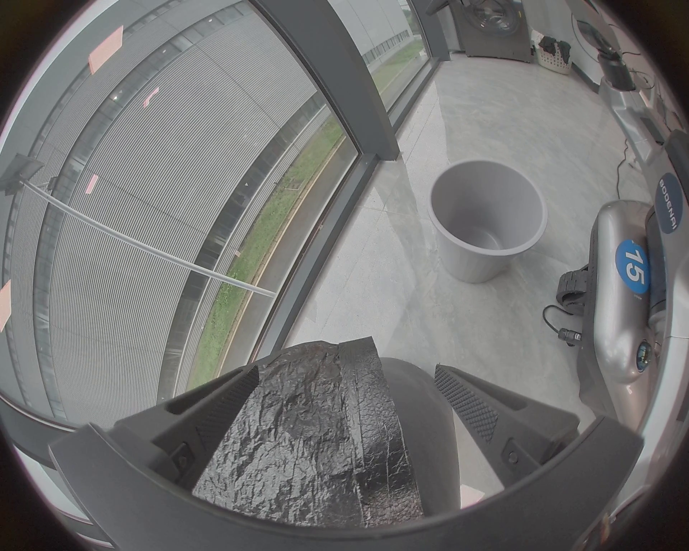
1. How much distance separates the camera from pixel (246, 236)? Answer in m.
The depth is 0.504m.
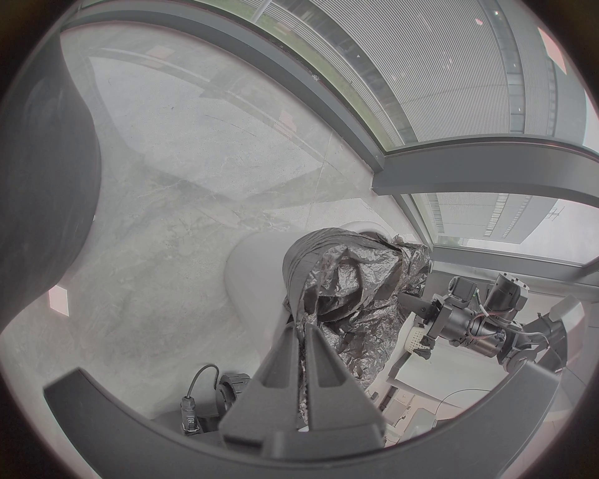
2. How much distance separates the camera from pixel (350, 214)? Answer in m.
The depth is 0.523m.
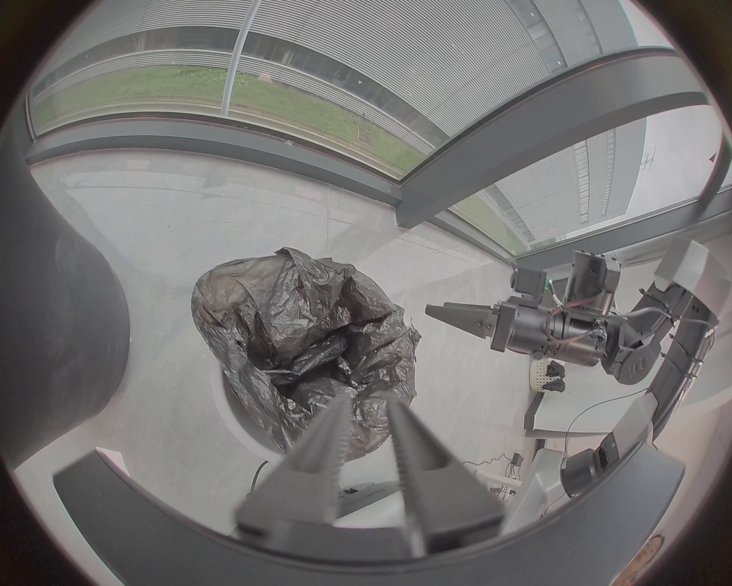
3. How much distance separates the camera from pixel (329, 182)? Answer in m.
The depth is 0.526m.
